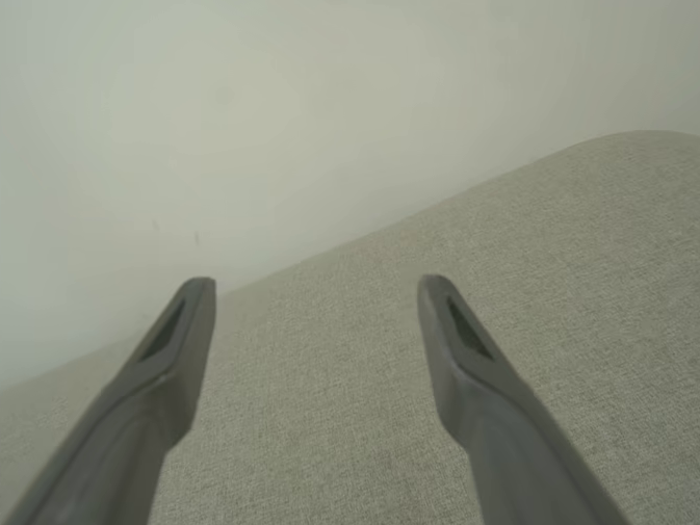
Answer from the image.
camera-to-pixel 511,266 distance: 0.328 metres
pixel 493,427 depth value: 0.079 metres
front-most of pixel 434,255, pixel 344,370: Pixel 344,370
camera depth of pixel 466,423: 0.084 metres
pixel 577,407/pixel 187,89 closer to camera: Pixel 577,407
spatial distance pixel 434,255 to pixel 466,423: 0.288 metres
